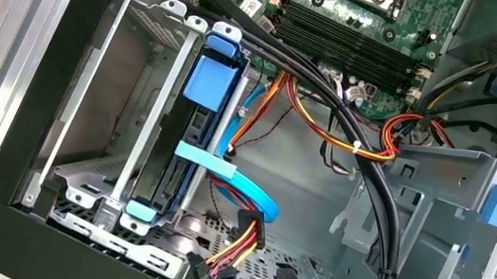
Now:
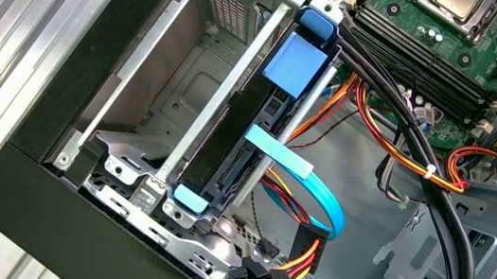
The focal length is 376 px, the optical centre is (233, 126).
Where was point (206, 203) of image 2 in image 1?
[155, 212]
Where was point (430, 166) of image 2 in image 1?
[356, 142]
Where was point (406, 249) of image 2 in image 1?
[356, 215]
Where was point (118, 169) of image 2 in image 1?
[78, 197]
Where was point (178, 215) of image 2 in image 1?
[134, 226]
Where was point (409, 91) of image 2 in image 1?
[341, 74]
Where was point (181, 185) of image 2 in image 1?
[131, 201]
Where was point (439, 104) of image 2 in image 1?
[372, 80]
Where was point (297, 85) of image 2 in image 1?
[214, 100]
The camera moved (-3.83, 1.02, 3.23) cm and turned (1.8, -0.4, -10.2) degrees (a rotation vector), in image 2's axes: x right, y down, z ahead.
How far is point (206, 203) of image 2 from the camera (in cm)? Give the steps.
Same point in image 1: (155, 212)
Lens distortion: small
Corrected for the turn = (155, 212) rotated by (-1.8, 0.4, 10.2) degrees = (142, 209)
Parallax in x = 142 - 206 = -64 px
Pixels from centre = 142 - 233 = -91 px
Depth = (focal length · move right - pixels from centre · move ahead) / parallax = (376 · (-3.83) - (-91) · 3.23) / (-64) = (-1440.08 - (-293.93)) / (-64) = -1146.15 / (-64) = 17.9 cm
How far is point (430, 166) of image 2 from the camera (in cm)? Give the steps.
Same point in image 1: (356, 142)
Lens distortion: small
Corrected for the turn = (356, 142) rotated by (-1.8, 0.4, 10.2) degrees = (353, 176)
Parallax in x = 353 - 430 = -77 px
Pixels from centre = 353 - 233 = 120 px
Depth = (focal length · move right - pixels from centre · move ahead) / parallax = (376 · (-3.83) - 120 · 3.23) / (-77) = (-1440.08 - 387.6) / (-77) = -1827.68 / (-77) = 23.7 cm
